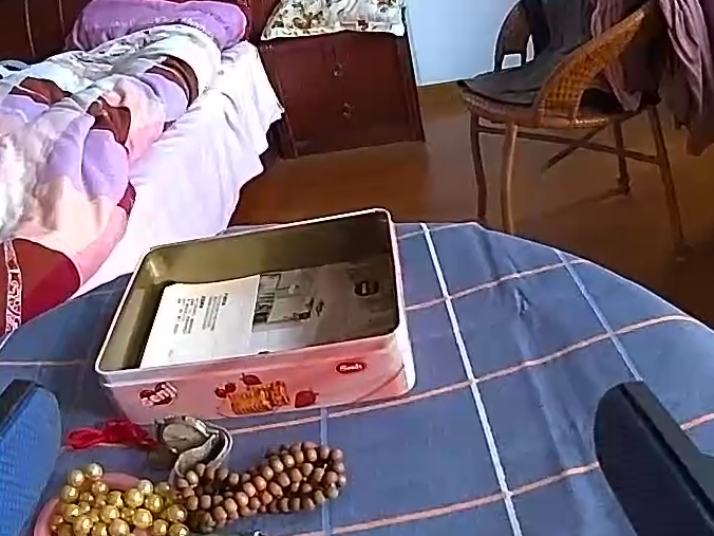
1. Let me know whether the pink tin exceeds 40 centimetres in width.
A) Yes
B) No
B
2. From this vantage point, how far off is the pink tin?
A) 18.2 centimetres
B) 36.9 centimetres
B
